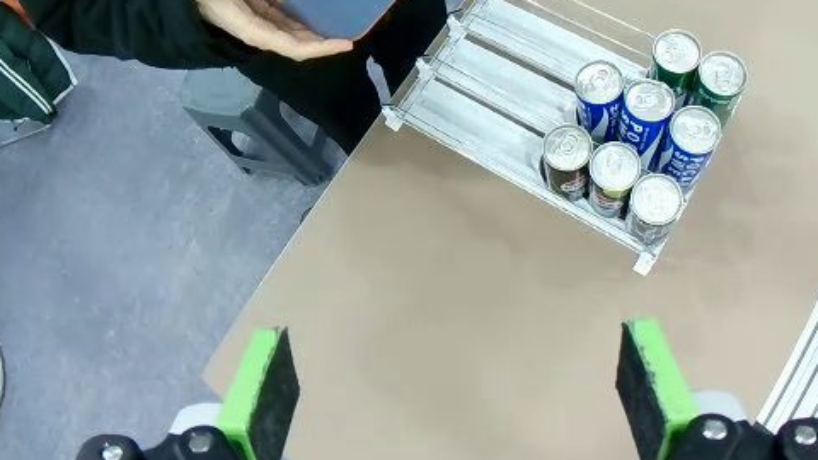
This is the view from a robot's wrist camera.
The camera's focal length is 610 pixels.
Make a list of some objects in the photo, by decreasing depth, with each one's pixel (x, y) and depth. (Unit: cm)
- gray plastic stool: [222, 101], 145.0 cm
- silver can: [566, 152], 60.9 cm
- blue can: [599, 86], 60.9 cm
- green can: [675, 55], 60.5 cm
- silver can: [614, 167], 59.2 cm
- blue can: [648, 106], 58.8 cm
- green can: [721, 75], 58.5 cm
- silver can: [656, 200], 57.1 cm
- blue can: [694, 132], 57.0 cm

